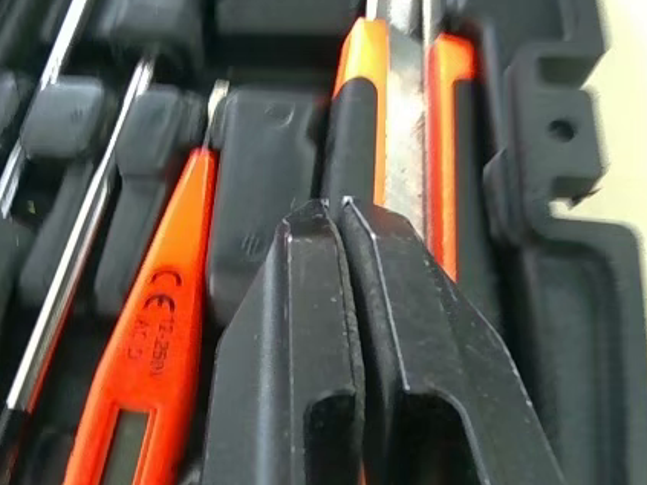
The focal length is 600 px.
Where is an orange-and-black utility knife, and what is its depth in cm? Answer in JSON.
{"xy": [401, 126], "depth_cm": 12.2}
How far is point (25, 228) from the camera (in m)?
0.121
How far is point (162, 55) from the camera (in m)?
0.140
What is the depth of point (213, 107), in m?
0.130
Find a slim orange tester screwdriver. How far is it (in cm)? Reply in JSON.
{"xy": [143, 358], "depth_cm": 10.4}
